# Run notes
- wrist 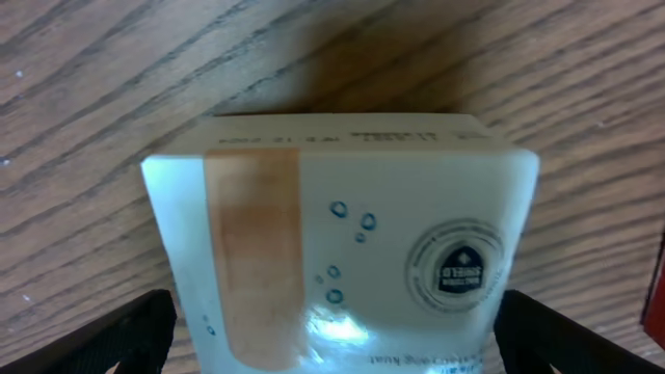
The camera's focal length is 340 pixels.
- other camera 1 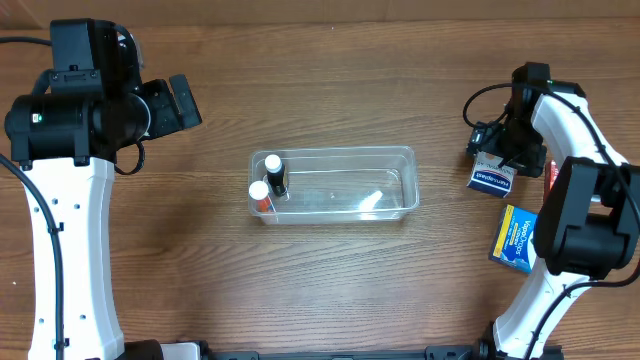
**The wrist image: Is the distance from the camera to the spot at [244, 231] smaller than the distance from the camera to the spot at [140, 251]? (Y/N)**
Y

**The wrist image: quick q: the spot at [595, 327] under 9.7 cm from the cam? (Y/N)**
N

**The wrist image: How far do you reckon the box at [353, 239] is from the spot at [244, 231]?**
2.2 cm

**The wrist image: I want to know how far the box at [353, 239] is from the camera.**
6.8 cm

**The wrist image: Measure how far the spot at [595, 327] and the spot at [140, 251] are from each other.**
17.5 cm

